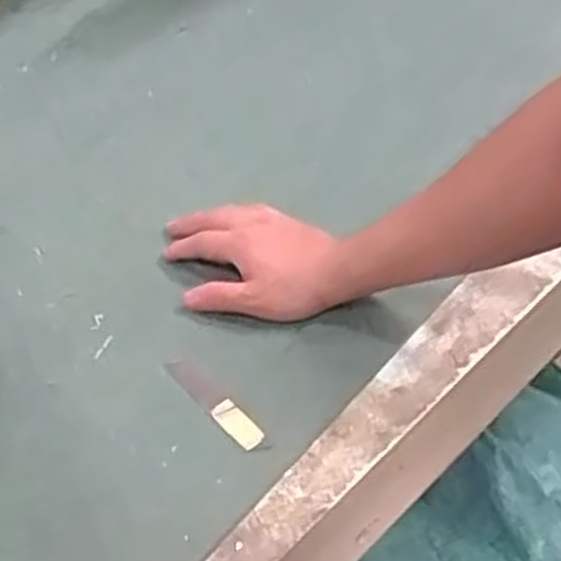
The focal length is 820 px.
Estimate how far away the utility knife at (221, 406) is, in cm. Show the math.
Opposite edges: (173, 361), (260, 447)
Real size parallel to the image plane ~ 8.9 cm
Size in the image = sqrt((260 - 173)**2 + (447 - 361)**2) = 122 px
Distance from the camera = focal length * real size / size in the image = 820 * 8.9 / 122 = 59.8 cm
